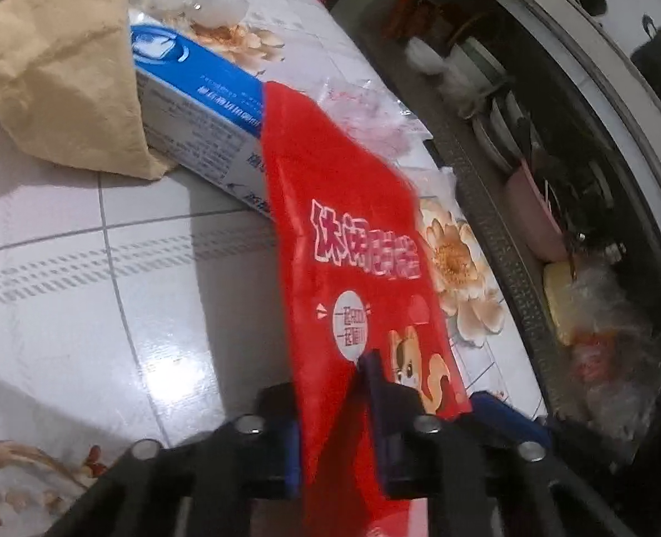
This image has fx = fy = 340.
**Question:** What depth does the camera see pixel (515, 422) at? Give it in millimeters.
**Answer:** 154 millimeters

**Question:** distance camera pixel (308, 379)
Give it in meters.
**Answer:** 0.096 meters

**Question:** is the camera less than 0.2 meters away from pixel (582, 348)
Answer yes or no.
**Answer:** no

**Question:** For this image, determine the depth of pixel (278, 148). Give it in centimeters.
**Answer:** 11.0 centimeters

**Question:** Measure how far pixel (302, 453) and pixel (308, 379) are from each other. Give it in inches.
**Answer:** 0.9 inches

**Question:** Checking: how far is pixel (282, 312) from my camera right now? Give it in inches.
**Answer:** 5.5 inches

